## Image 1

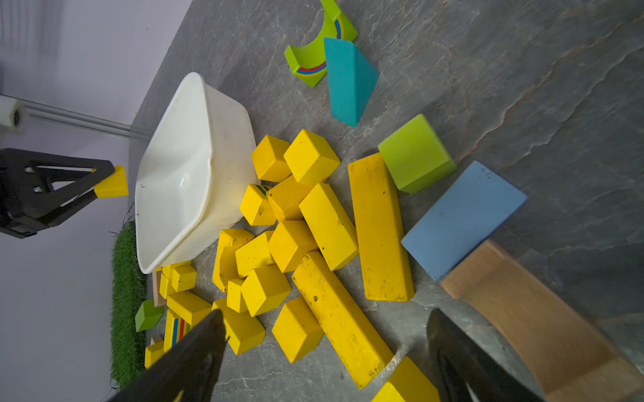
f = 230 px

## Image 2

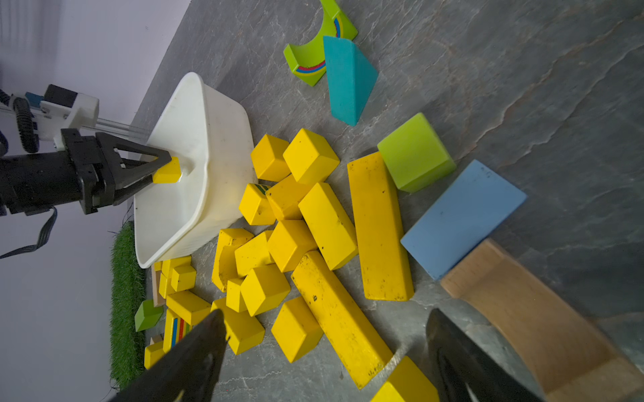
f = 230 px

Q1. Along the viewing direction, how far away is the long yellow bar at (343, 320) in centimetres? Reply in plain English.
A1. From the lens, the long yellow bar at (343, 320) is about 16.3 cm away.

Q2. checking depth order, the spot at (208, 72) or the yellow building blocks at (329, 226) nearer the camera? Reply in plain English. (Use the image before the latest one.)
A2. Of the spot at (208, 72) and the yellow building blocks at (329, 226), nearest the camera position is the yellow building blocks at (329, 226).

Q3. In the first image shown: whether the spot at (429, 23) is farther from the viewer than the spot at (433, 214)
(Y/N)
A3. Y.

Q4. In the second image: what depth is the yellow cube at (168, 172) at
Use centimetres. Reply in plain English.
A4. In camera coordinates, the yellow cube at (168, 172) has a depth of 31.3 cm.

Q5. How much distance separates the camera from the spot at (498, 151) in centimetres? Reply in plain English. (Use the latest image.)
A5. Looking through the camera, the spot at (498, 151) is about 12.6 cm away.

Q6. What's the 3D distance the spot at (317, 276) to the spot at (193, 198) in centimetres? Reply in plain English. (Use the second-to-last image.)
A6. The 3D distance between the spot at (317, 276) and the spot at (193, 198) comes to 28.7 cm.

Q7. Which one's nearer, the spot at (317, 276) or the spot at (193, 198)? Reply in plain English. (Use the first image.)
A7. Of the two, the spot at (317, 276) and the spot at (193, 198), the one nearest the camera is the spot at (317, 276).

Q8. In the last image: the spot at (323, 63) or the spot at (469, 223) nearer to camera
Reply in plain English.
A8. Measured from the camera, the closer of the spot at (323, 63) and the spot at (469, 223) is the spot at (469, 223).

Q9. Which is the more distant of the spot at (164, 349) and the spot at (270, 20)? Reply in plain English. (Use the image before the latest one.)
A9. Comparing how far the spot at (164, 349) and the spot at (270, 20) are from the camera, the farther is the spot at (164, 349).

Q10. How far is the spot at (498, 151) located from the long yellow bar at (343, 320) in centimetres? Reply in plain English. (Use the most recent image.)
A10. The spot at (498, 151) and the long yellow bar at (343, 320) are 14.1 cm apart.

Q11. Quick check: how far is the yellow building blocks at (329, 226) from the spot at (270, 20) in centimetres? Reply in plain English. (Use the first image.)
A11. The Euclidean distance from the yellow building blocks at (329, 226) to the spot at (270, 20) measures 25.3 cm.

